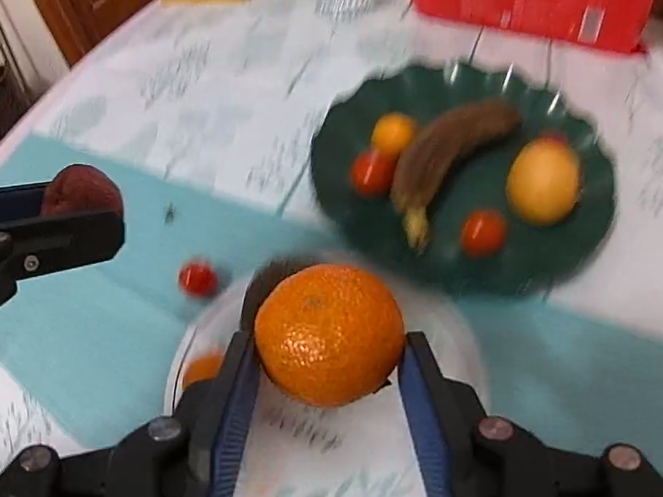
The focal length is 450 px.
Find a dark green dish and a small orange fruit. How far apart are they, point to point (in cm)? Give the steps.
Dark green dish: pixel (538, 256), depth ≈ 27.8 cm
Small orange fruit: pixel (328, 332), depth ≈ 10.3 cm
Difference in the image plane ≈ 14.3 cm
Depth difference = 27.8 − 10.3 = 17.5 cm
Distance = √(difference in the image plane² + depth difference²) = √(14.3² + 17.5²) = 22.6 cm
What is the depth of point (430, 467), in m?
0.08
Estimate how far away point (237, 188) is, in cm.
36.7
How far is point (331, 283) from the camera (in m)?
0.11
